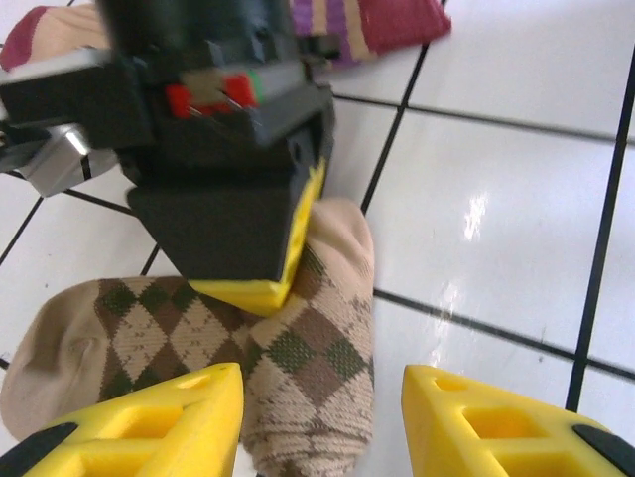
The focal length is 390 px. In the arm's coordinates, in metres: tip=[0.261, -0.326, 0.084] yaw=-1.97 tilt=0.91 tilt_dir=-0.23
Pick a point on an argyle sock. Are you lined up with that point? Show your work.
Argyle sock: pixel (308, 365)
Spot straight below the gripper: (348, 394)
Error right in the picture ≈ -0.012 m
Error up in the picture ≈ 0.009 m
Picture right, in the arm's axes = (cos(yaw), sin(yaw)) = (cos(-1.97), sin(-1.97)) = (-0.389, -0.921)
Picture up, in the arm's axes = (-sin(yaw), cos(yaw)) = (0.921, -0.389)
Move = error right × picture right + error up × picture up = -0.012 × (-0.389, -0.921) + 0.009 × (0.921, -0.389) = (0.013, 0.008) m
Goal = tip + move = (0.261, -0.326) + (0.013, 0.008) = (0.274, -0.318) m
Distance to move = √(0.013² + 0.008²) = 0.015 m
Lined up (within 0.02 m)? 0.015 < 0.02, so yes
